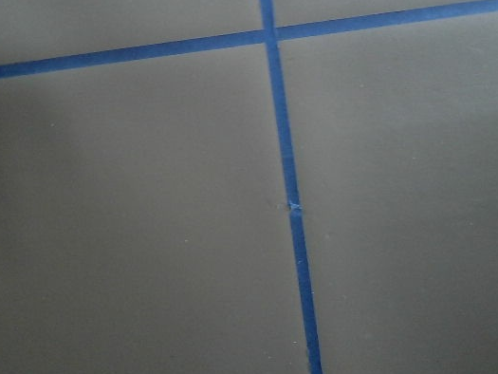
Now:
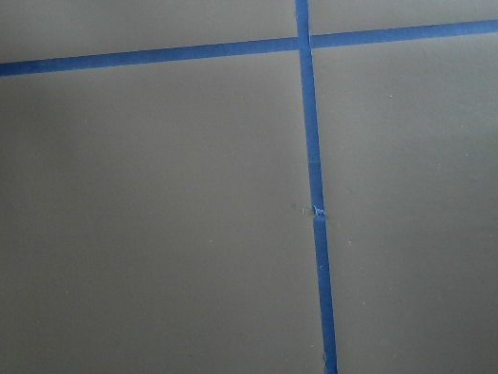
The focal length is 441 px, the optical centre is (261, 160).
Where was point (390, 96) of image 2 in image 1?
[361, 85]
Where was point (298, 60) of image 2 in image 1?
[264, 53]
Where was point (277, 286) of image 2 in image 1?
[255, 284]
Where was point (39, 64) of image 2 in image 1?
[1, 69]
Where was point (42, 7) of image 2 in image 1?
[1, 11]
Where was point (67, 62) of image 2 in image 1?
[30, 66]
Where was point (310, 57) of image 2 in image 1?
[277, 49]
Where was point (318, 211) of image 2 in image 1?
[293, 206]
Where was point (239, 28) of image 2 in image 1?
[203, 24]
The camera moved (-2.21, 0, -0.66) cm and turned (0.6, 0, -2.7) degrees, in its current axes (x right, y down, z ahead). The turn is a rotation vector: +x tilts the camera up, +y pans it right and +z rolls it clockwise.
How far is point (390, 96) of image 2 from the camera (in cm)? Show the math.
Same point in image 1: (361, 85)
Lens distortion: small
Corrected for the turn = (361, 85) rotated by (-0.6, 0, 2.7) degrees = (364, 95)
Disparity in x = 364 - 390 = -26 px
Pixels from centre = 364 - 261 = 103 px
Depth = (focal length · move right - pixels from centre · move ahead) / disparity = (441 · (-2.21) - 103 · (-0.66)) / (-26) = (-974.61 - (-67.98)) / (-26) = -906.63 / (-26) = 34.9 cm
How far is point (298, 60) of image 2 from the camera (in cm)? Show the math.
Same point in image 1: (264, 53)
Lens distortion: small
Corrected for the turn = (264, 53) rotated by (-0.6, 0, 2.7) degrees = (269, 58)
Disparity in x = 269 - 298 = -29 px
Pixels from centre = 269 - 261 = 8 px
Depth = (focal length · move right - pixels from centre · move ahead) / disparity = (441 · (-2.21) - 8 · (-0.66)) / (-29) = (-974.61 - (-5.28)) / (-29) = -969.33 / (-29) = 33.4 cm
